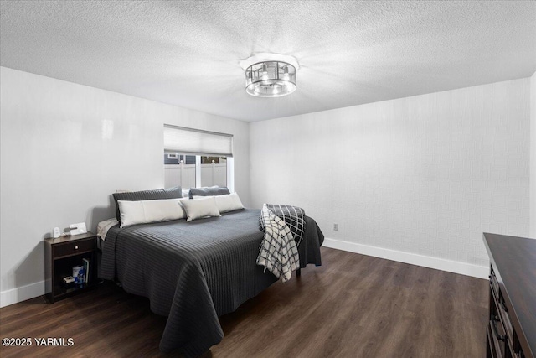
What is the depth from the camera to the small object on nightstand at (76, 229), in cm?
289.8
